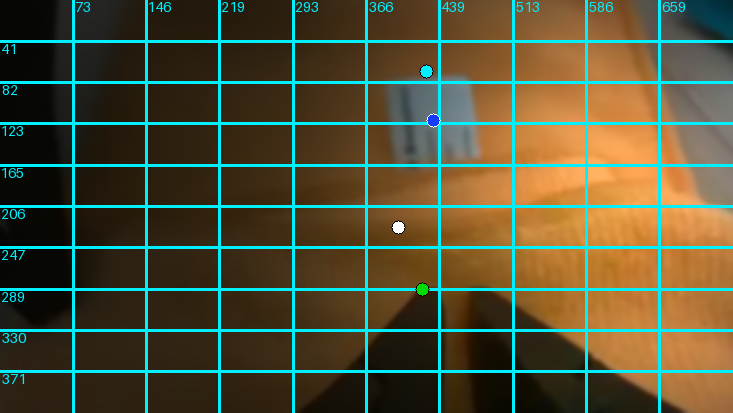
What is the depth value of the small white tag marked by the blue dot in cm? 13.3 centimetres.
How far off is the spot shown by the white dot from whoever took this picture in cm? 12.1 centimetres.
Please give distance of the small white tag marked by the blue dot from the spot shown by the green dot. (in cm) 4.6 centimetres.
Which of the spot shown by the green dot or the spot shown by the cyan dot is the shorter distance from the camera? The spot shown by the green dot.
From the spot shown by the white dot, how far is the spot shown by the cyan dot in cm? 4.8 centimetres.
